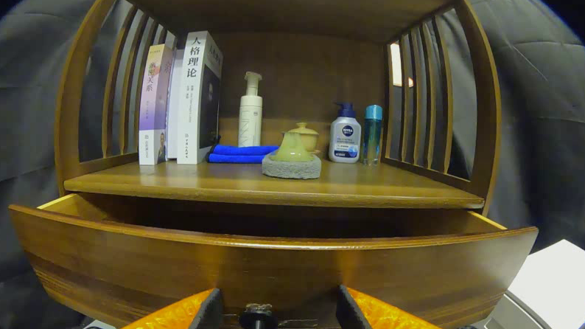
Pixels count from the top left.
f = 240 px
### How far away does the point at 405,274 sit from the point where this was shot?
~12.7 cm

### Along the viewing direction, how far away is the point at 216,139?
~49.6 cm

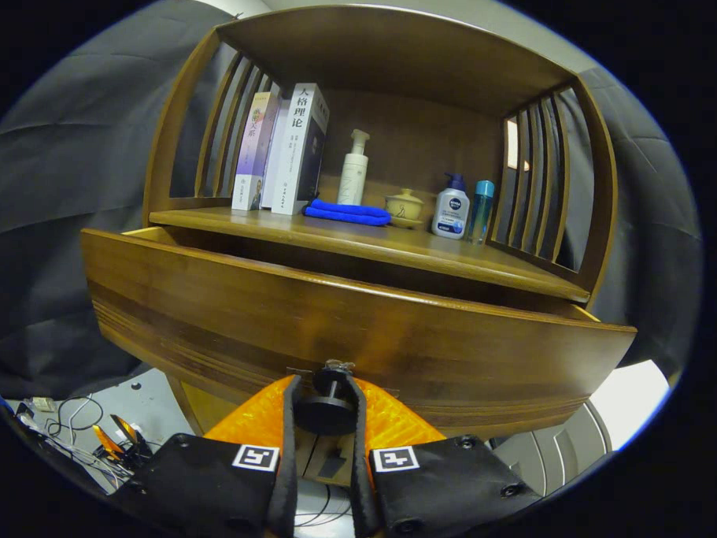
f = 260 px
### How far away does the drawer at 324,331 sit from the point where this was shot?
~14.2 cm

### Along the viewing direction, how far away is the countertop at 387,248?
~21.7 cm

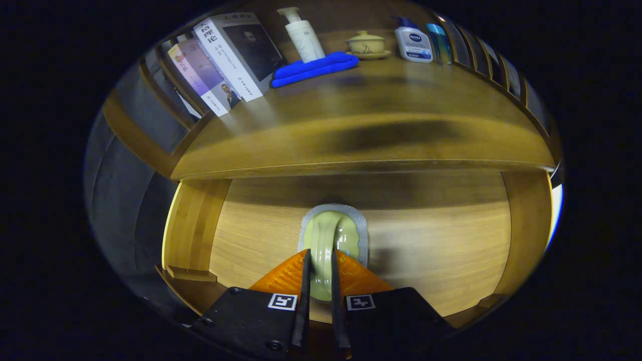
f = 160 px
### How far away does the point at 406,266 sit from the point where this was shot?
~14.7 cm

### Along the viewing direction, how far away is the point at 229,234?
~22.6 cm

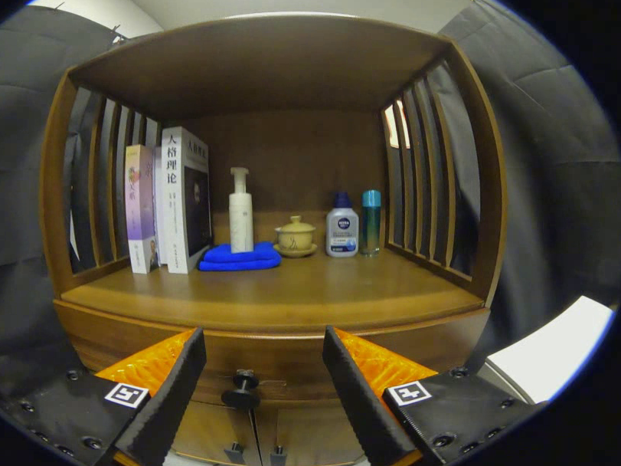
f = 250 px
### How far away does the blue cap at 341,200 sit from the point where this was shot?
~46.2 cm

### Along the viewing direction, how far away is the slim teal bottle at 370,221?
~46.8 cm

